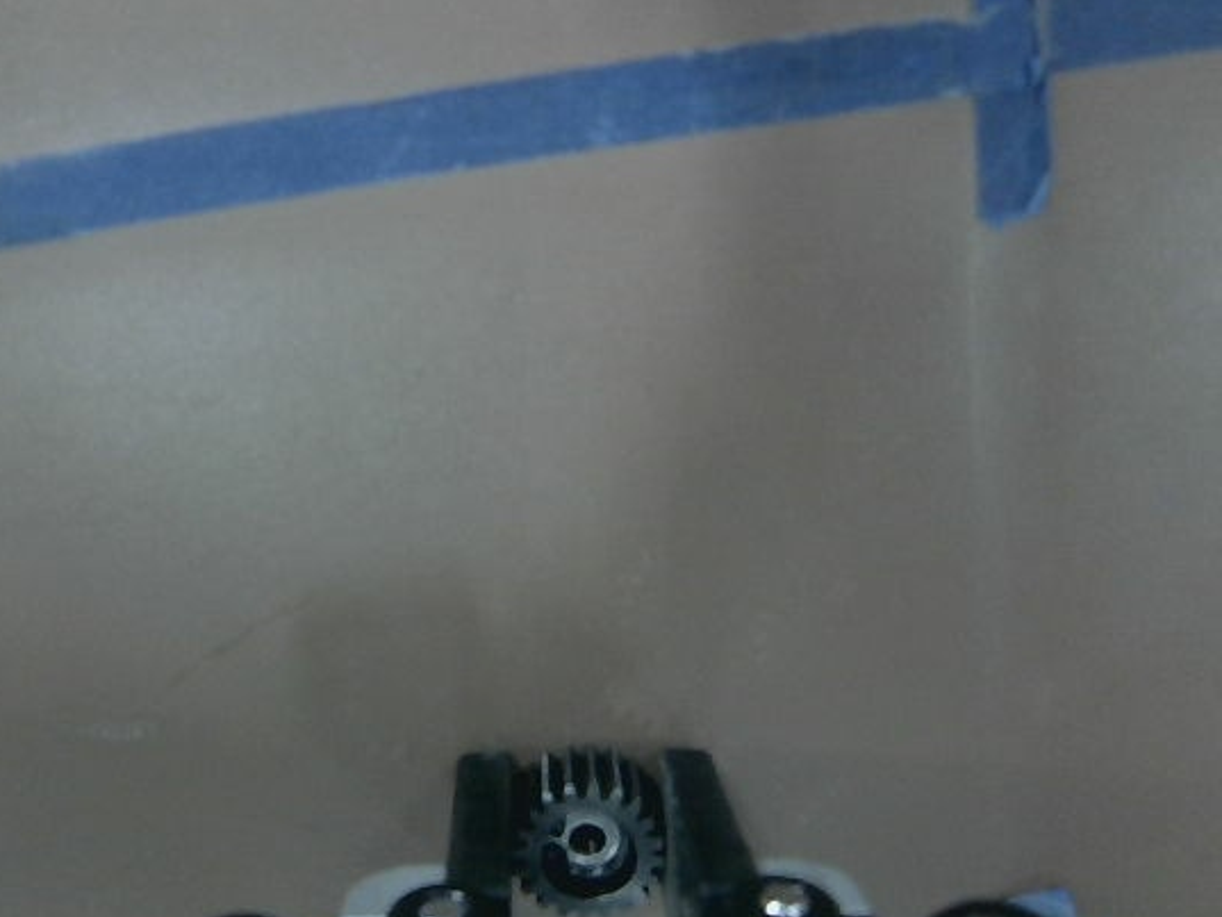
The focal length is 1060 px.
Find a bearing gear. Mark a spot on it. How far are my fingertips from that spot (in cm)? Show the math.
Where the fingertips would meet: pixel (581, 815), depth ≈ 16.0 cm
Bearing gear: pixel (592, 847), depth ≈ 13.1 cm
Forward = object depth − fingertip depth = 13.1 − 16.0 = -2.9 cm
Right of the fingertips ≈ -0.1 cm
Down from the fingertips ≈ -0.7 cm
Total distance = √(forward² + right² + down²) = √((-2.9)² + (-0.1)² + (-0.7)²) = 3.0 cm
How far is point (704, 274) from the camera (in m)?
0.138
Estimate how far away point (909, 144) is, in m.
0.136
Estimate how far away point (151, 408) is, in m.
0.140
